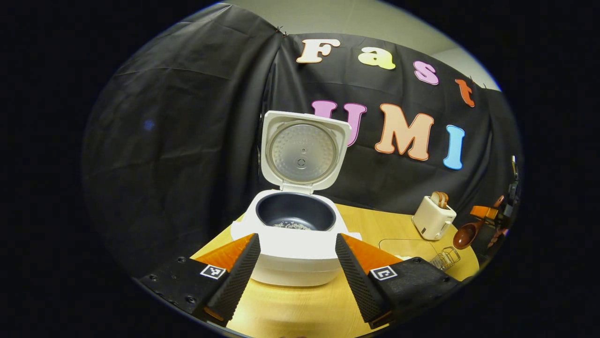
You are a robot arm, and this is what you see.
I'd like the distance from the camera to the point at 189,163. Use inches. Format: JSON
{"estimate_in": 18.7}
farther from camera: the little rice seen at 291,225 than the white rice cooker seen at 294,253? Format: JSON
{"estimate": true}
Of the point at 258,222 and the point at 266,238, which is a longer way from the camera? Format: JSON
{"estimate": "point at 258,222"}
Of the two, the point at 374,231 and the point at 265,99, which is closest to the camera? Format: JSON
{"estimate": "point at 374,231"}
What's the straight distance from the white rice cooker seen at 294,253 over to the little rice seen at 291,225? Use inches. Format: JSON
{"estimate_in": 9.7}
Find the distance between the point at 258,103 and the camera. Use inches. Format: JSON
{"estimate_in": 28.2}
